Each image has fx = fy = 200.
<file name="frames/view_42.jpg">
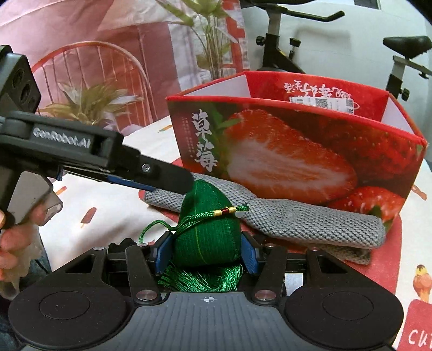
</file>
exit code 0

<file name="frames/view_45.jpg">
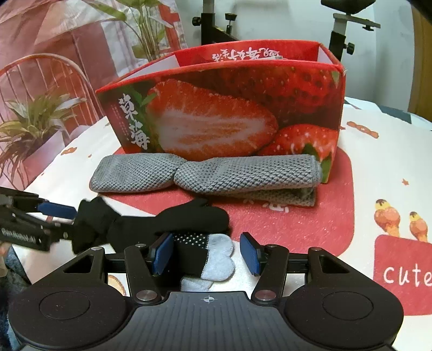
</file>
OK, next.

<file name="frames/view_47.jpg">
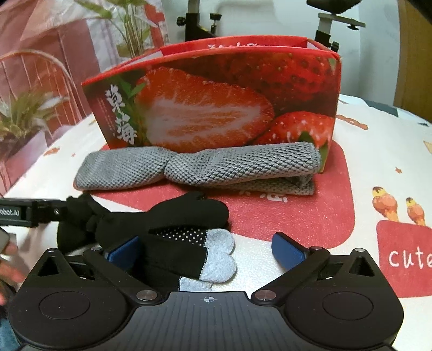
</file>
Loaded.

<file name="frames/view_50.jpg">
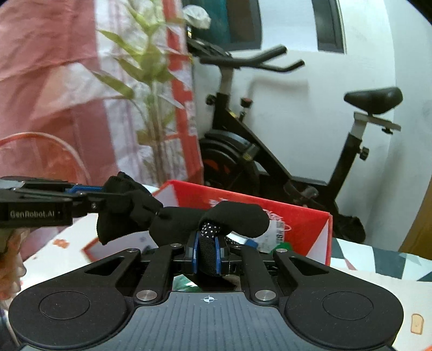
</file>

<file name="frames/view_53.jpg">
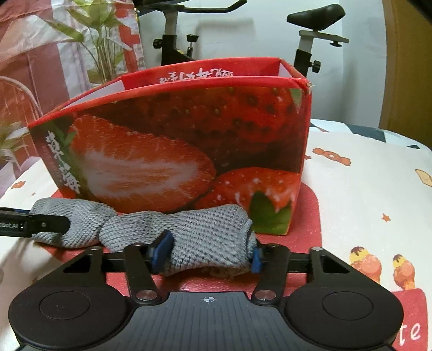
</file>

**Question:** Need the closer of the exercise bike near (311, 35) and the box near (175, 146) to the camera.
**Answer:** The box

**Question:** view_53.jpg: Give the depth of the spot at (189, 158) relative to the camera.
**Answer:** 13.7 centimeters

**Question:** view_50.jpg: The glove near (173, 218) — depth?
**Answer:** 16.6 centimeters

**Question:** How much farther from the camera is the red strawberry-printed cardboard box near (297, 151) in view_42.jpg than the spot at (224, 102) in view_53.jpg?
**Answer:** 7.2 centimeters

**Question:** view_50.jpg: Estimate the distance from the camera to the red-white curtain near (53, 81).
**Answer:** 33.5 centimeters

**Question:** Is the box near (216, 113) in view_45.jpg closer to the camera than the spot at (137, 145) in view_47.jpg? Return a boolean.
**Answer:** True

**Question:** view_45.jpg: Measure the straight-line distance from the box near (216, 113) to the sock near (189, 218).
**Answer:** 10.5 centimeters

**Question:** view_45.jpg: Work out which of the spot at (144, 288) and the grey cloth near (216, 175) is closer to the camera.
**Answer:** The spot at (144, 288)

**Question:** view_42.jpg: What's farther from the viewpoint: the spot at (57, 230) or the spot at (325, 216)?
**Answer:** The spot at (57, 230)

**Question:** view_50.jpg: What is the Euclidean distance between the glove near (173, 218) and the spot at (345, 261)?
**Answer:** 36.5 centimeters

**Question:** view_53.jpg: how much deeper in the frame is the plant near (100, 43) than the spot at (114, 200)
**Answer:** 28.4 centimeters

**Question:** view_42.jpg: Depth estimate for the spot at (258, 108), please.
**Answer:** 17.7 centimeters

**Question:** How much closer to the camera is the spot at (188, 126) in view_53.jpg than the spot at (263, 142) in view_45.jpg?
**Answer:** 7.2 centimeters

